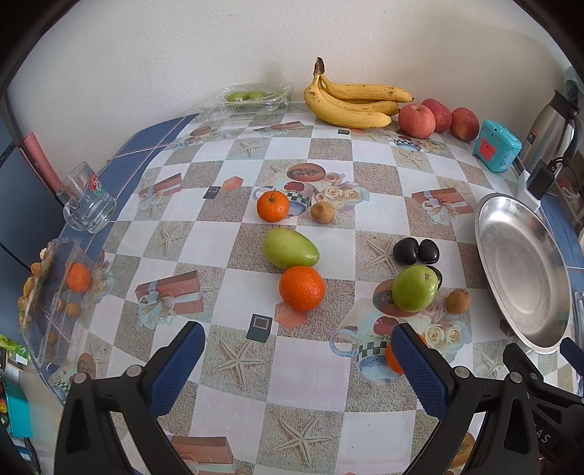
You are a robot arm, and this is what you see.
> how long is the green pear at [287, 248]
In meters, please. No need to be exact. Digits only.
0.05
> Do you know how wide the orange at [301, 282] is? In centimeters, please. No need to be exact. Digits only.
4
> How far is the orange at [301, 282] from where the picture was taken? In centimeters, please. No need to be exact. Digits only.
18
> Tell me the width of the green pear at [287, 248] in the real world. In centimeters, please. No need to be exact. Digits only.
4
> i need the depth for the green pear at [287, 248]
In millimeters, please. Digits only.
198
